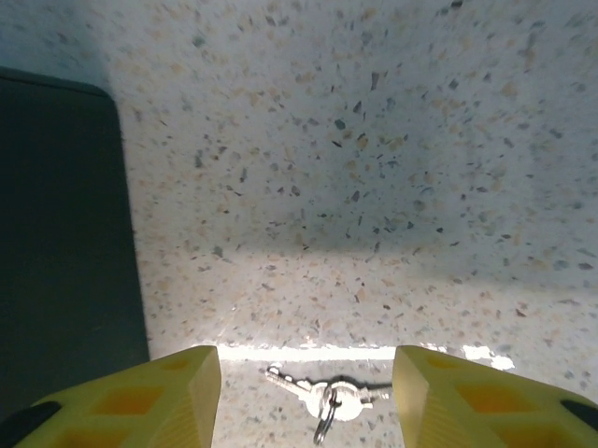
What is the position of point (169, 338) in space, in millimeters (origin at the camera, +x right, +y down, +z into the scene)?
(-50, 42, 140)

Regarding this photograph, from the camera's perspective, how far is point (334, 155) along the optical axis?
11.2 cm

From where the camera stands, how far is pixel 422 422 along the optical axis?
0.07 meters

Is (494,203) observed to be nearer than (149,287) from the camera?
Yes

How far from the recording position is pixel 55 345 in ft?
0.32

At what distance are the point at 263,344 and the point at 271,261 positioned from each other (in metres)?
0.03

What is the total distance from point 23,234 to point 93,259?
0.03 meters

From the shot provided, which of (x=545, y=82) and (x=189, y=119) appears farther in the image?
(x=189, y=119)

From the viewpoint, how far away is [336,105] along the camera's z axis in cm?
10.9

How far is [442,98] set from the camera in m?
0.10

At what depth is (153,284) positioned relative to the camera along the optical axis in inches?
5.33

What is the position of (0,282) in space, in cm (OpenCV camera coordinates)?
(-6.9, 1.3, 8.3)

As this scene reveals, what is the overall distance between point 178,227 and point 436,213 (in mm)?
86

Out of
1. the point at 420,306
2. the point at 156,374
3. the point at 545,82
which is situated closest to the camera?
the point at 156,374

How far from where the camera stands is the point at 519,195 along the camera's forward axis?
0.343 feet

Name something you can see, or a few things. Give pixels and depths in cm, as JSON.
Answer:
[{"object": "key", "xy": [327, 394], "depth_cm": 13.1}]

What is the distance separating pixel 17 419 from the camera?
0.196 feet

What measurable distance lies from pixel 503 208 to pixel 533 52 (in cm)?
4.2
